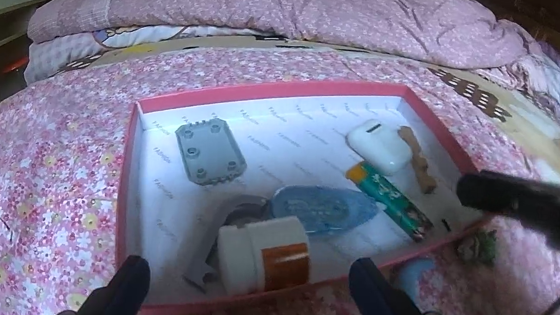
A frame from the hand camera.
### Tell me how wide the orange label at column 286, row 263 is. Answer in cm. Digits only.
2.2

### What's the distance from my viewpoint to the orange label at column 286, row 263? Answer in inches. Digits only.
5.2

